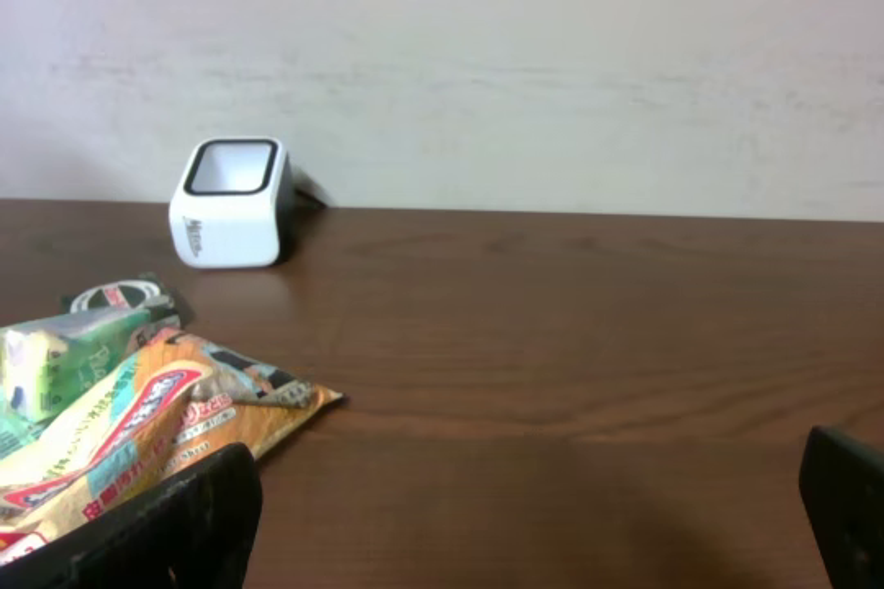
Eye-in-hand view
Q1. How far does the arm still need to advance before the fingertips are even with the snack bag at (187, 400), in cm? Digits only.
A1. 15.7

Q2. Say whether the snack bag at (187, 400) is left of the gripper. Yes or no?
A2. Yes.

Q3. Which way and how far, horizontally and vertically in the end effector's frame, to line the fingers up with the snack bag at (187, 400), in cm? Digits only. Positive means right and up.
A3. -17.7, -9.7

